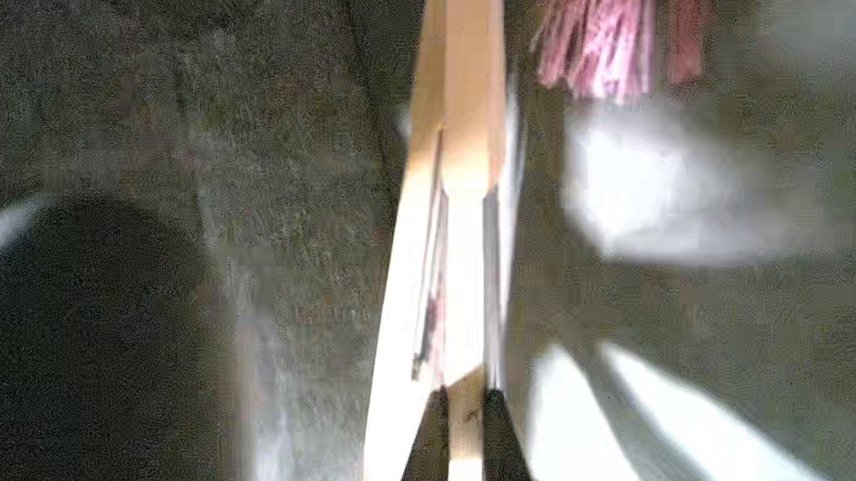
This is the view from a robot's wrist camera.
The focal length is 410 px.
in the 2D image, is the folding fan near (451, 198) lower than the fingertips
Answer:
No.
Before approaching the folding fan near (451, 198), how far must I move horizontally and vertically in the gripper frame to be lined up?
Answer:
It's 0.003 m to the left and 0.050 m up in the gripper's frame.
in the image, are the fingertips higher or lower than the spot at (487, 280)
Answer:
The fingertips are lower in the image.
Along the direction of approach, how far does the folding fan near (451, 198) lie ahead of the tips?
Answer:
0.006 m along the approach axis.
